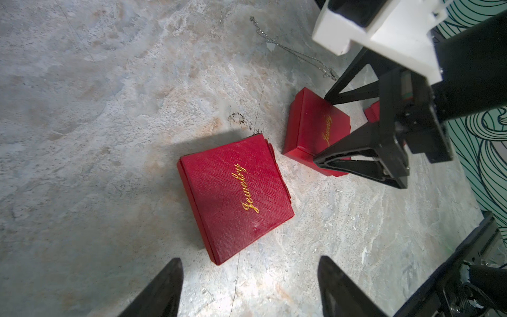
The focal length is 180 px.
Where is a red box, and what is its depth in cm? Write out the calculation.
Position in the image: (236, 190)
Opposite edges: (193, 213), (283, 181)
Span in the image = sqrt((283 - 193)^2 + (213 - 181)^2) = 96 px
Physical span ≈ 8.8 cm
Depth = focal length * physical span / span in the image = 180 * 8.8 / 96 = 16.5 cm
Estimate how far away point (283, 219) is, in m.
0.169
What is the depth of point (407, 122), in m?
0.134
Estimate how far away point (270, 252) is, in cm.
19.3
